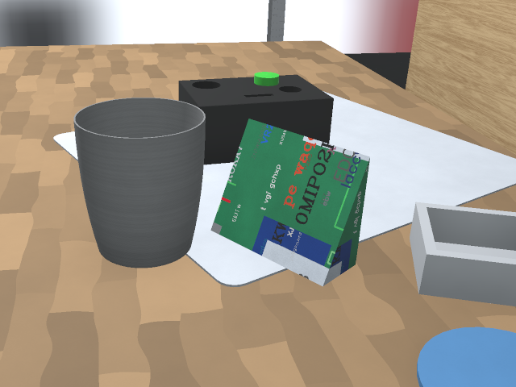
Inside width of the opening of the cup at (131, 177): 0.09 m
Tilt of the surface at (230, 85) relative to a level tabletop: 0°
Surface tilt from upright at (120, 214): 6°
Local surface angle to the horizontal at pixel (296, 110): 90°
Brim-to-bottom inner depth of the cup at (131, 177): 0.10 m
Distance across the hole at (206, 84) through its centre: 0.03 m
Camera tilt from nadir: 65°
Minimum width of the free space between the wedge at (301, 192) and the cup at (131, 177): 0.02 m
